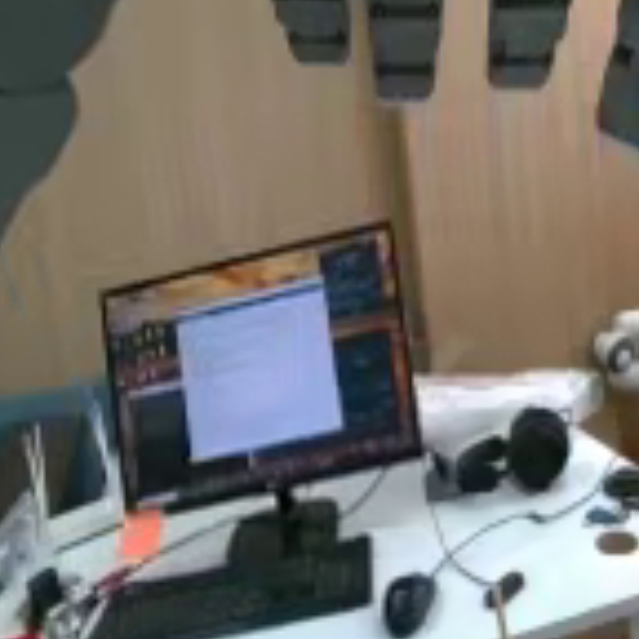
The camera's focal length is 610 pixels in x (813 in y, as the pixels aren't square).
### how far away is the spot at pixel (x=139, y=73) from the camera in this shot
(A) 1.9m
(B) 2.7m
(B) 2.7m

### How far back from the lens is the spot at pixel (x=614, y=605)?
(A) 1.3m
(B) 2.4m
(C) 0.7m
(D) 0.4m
(C) 0.7m

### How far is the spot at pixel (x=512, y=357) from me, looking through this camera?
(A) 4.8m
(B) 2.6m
(B) 2.6m

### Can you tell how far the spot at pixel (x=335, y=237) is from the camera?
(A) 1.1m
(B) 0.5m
(A) 1.1m

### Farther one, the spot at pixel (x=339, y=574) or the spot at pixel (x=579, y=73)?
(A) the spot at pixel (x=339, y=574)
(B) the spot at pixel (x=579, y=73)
(B) the spot at pixel (x=579, y=73)

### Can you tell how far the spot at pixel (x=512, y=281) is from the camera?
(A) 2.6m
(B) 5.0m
(A) 2.6m

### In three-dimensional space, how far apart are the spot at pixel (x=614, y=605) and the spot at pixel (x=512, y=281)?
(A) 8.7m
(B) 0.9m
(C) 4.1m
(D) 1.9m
(D) 1.9m

